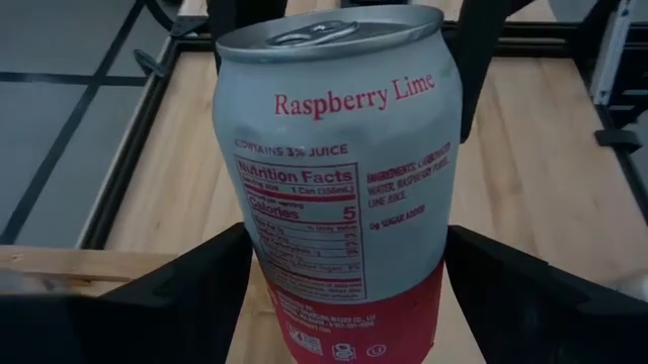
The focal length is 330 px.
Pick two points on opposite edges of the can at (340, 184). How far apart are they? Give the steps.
True size ~ 5.3 cm
Opposite edges: (234, 184), (453, 184)
Size in pixels = 453 - 234 = 219 px
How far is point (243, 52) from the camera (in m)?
0.064
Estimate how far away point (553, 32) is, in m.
0.596
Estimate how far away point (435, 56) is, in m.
0.067
